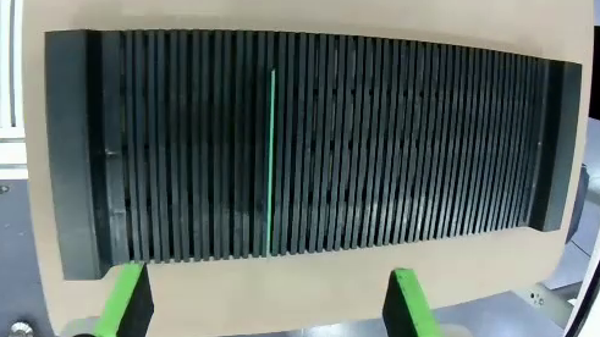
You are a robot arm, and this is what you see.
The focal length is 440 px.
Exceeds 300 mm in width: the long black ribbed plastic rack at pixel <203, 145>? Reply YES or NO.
NO
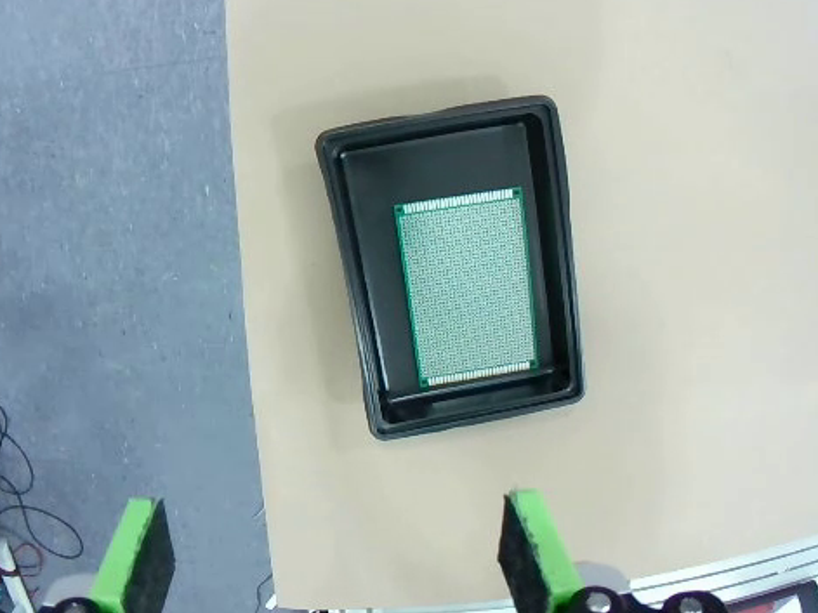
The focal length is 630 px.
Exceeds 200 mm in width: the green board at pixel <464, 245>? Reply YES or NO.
NO
